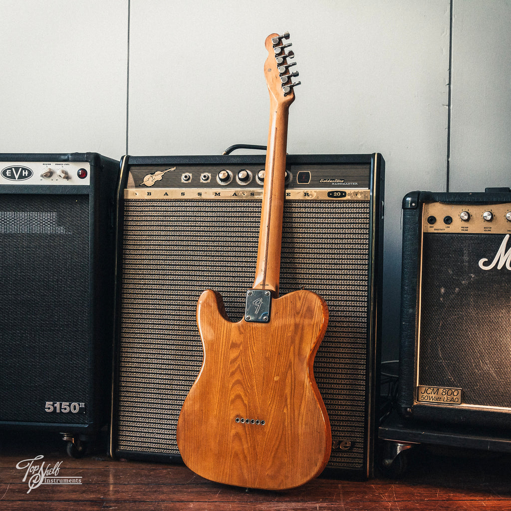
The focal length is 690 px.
Input: open gripper how much for the guitar neck plate? Reply in plain English.
Output: About 0.05 m across.
Input: The electric guitar — real length? Reply in plain English.
Output: It's about 0.92 m long.
Input: I need the width of the guitar amplifier located at <220, 256>. Reply in plain English.
Output: Best guess: 0.68 m.
